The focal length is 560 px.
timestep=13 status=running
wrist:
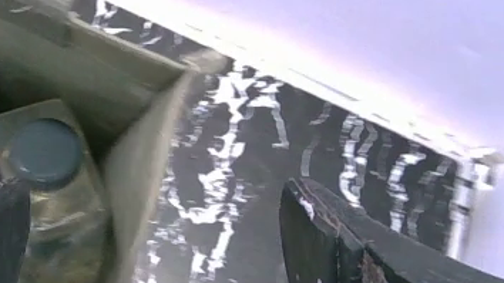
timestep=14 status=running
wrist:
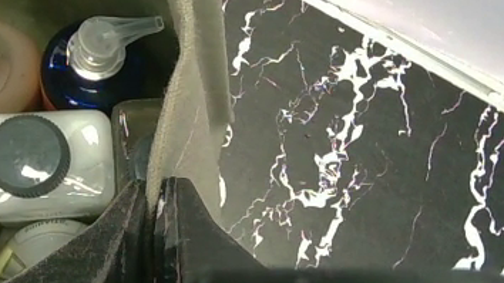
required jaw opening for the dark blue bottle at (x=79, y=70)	5.1 centimeters
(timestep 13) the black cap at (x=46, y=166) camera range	27.9 centimeters
